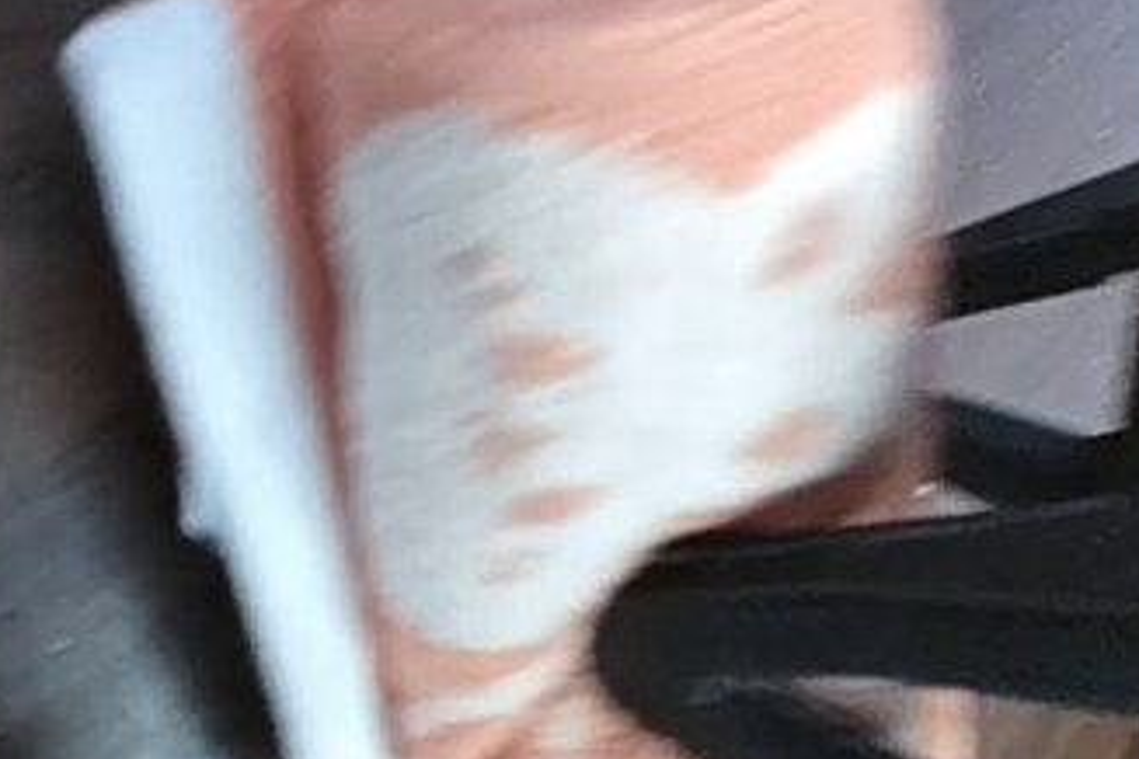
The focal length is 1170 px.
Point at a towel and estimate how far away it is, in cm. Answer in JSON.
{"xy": [513, 182], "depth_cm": 7.7}
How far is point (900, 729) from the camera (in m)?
0.115
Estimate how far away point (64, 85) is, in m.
0.106
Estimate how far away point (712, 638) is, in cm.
10.8
